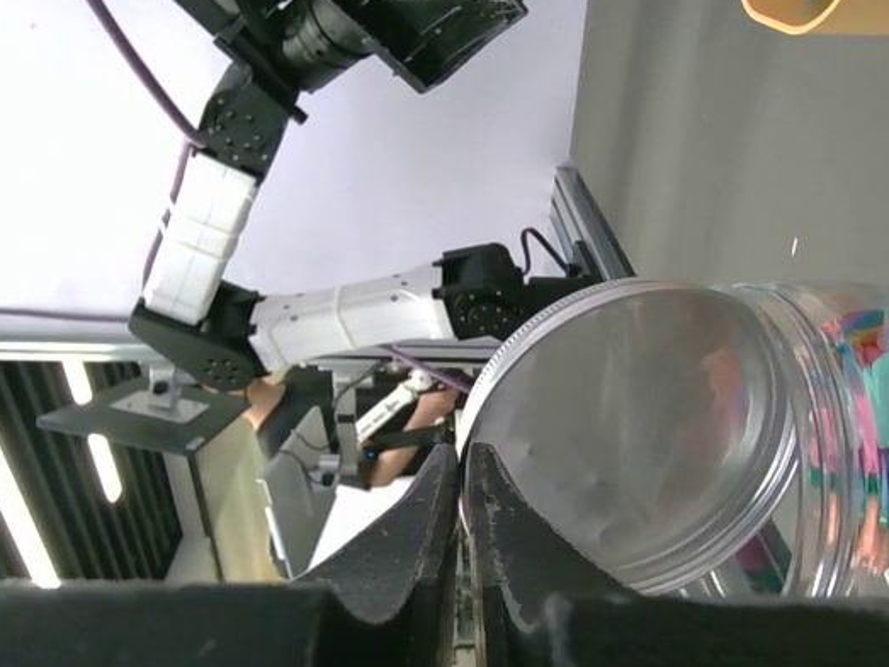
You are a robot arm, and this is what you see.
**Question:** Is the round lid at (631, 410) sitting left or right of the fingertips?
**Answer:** right

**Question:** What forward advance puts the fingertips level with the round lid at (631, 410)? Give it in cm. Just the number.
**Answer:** 1.3

